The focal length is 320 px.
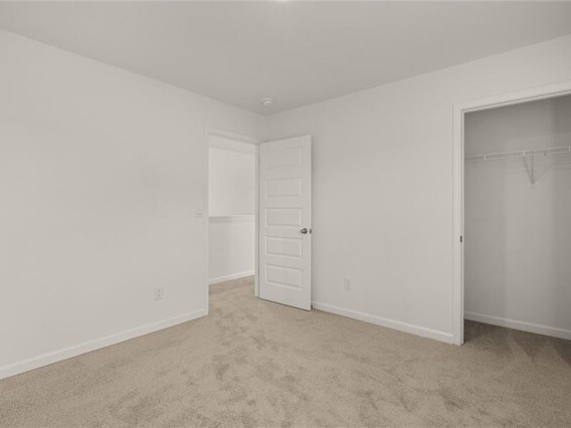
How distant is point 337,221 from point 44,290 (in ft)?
8.92

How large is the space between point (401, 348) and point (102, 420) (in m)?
2.20

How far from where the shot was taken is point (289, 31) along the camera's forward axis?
2302mm

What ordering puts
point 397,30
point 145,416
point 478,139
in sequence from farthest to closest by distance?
point 478,139 > point 397,30 > point 145,416

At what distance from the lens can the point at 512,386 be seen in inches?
81.8

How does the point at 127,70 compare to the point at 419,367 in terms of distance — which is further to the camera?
the point at 127,70

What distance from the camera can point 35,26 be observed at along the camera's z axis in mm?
2318

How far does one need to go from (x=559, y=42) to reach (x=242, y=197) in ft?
15.9

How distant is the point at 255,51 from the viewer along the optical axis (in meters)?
2.60

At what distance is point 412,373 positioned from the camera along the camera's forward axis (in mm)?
2279

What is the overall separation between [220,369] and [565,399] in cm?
227

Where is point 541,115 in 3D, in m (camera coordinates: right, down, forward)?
(2.47, -0.95, 2.99)

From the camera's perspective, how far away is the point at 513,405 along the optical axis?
1.88 meters

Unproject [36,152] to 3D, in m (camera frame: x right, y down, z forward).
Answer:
(-1.87, -0.47, 2.50)

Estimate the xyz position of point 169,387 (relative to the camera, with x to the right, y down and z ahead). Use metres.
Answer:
(-0.77, 1.16, 2.17)

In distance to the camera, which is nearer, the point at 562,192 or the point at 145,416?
the point at 145,416

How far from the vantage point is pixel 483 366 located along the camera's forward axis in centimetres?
236

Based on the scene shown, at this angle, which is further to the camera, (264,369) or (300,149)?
(300,149)

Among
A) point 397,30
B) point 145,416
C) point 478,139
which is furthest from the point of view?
point 478,139

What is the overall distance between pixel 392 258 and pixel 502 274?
1.19 metres

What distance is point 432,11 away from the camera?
2.05 metres

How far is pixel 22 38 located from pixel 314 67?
2.23 metres

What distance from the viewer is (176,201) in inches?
133
